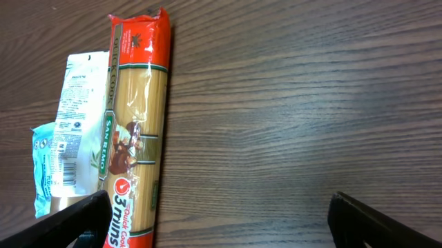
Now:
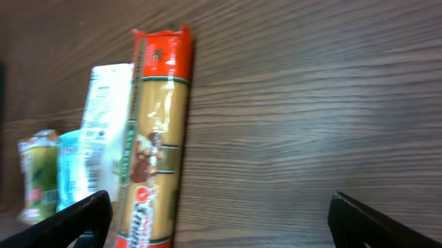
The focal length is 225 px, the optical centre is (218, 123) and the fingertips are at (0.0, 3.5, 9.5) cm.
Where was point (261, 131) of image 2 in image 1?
[243, 119]
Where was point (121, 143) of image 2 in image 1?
[99, 134]
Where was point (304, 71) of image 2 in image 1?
[284, 57]
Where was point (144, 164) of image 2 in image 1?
[123, 155]
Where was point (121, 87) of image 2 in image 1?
[98, 76]
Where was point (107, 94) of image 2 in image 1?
[83, 83]
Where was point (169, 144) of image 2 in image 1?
[148, 134]
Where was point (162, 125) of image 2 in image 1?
[141, 114]
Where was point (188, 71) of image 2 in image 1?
[168, 58]
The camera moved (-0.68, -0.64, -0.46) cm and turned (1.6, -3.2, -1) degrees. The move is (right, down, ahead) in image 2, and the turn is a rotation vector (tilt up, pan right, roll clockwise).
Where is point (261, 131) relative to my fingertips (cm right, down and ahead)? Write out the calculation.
Same point in image 1: (243, 119)
Lens distortion: small
Without the rotation = (243, 119) rotated by (-1.6, 3.2, 1) degrees = (256, 126)
Disparity in x = 256 − 261 = -5 px, too small to triangulate
Depth ≈ 23.6 cm
Right of the camera = (x − centre x) × depth / focal length = (261 − 218) × 23.6 / 225 = 4.5 cm
Down from the camera = (y − centre y) × depth / focal length = (131 − 123) × 23.6 / 225 = 0.8 cm
Offset = (right, down, depth) − fingertips = (4.5, 0.8, 23.6) − (0.0, 3.5, 9.5) = (4.5, -2.7, 14.1) cm
Is that point where the fingertips would close? no
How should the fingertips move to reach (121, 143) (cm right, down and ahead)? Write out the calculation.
Same point in image 1: (99, 134)
Lens distortion: small
Without the rotation = (99, 134) rotated by (-1.6, 3.2, 1) degrees = (114, 138)
Disparity in x = 114 − 121 = -7 px, too small to triangulate
Depth ≈ 30.1 cm
Right of the camera ≈ -13.1 cm
Down from the camera ≈ 2.8 cm
Offset = (right, down, depth) − fingertips = (-13.1, 2.8, 30.1) − (0.0, 3.5, 9.5) = (-13.1, -0.7, 20.6) cm
Is that point where the fingertips would close? no
